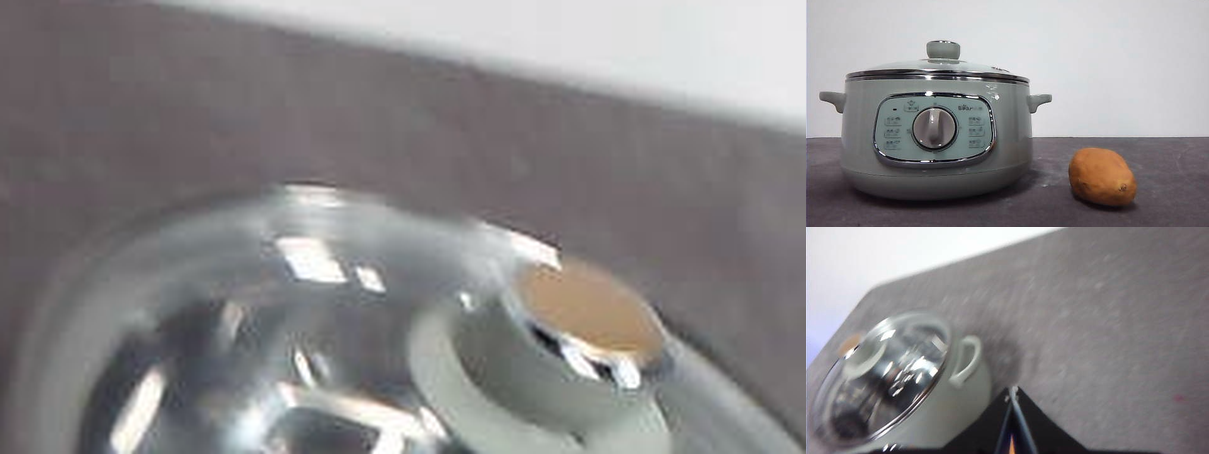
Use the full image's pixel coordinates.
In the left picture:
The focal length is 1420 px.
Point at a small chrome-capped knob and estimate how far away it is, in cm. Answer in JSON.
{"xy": [540, 377], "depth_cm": 31.5}
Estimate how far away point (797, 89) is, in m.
1.075
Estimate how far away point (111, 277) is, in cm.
36.4
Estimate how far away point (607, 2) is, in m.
0.953
